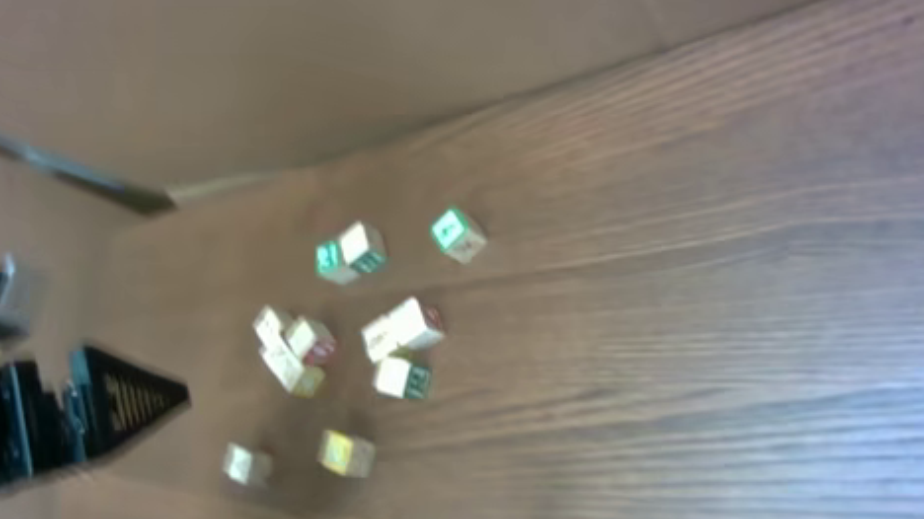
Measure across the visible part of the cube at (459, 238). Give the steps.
True span: about 4.3 cm
Edges: (439, 218), (475, 254)
Apparent span = sqrt((475 - 439)^2 + (254 - 218)^2) = 51 px
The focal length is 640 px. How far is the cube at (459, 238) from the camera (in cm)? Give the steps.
Depth = focal length * true span / apparent span = 640 * 4.3 / 51 = 54.0 cm
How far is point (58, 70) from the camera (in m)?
0.658
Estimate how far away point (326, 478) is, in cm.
59.8
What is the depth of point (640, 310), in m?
0.443
